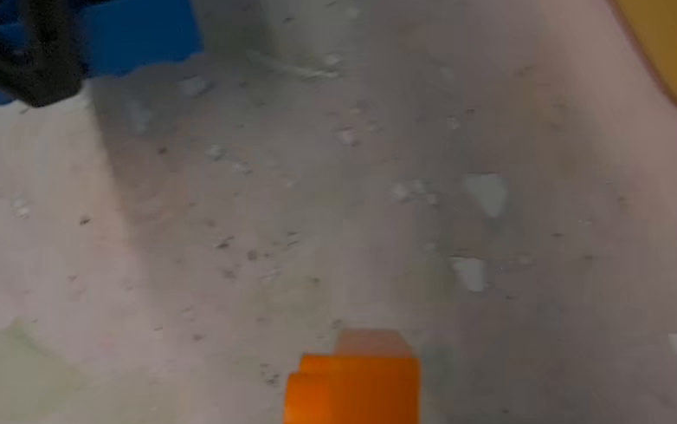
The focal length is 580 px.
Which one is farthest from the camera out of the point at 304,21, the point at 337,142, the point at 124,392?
the point at 304,21

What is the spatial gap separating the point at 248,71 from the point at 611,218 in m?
0.17

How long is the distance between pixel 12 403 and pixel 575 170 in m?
0.24

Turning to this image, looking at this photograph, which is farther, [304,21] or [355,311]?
[304,21]

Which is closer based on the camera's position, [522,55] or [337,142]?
[337,142]

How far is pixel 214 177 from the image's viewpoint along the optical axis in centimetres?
23.2

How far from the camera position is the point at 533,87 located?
28.0cm

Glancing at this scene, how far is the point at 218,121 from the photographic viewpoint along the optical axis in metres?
0.24

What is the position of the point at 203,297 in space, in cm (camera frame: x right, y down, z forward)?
(-4.9, 3.1, 21.2)

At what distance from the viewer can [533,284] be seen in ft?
0.79

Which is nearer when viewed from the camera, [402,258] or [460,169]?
[402,258]

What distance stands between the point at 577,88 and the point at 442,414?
6.24 inches

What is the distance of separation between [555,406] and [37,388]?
189 millimetres

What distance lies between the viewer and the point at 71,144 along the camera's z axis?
0.23 meters

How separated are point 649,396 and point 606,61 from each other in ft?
0.48

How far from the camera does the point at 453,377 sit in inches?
8.58

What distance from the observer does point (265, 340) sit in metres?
0.21

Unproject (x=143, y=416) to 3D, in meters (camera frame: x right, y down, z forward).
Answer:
(-0.067, 0.066, 0.192)

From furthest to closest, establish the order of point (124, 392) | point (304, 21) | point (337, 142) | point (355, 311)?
point (304, 21)
point (337, 142)
point (355, 311)
point (124, 392)

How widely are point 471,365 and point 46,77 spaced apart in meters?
0.17

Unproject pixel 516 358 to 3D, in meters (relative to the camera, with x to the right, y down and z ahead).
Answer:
(0.070, 0.055, 0.226)

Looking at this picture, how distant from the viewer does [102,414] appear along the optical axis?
0.621 feet

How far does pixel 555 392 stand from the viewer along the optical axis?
0.22 m
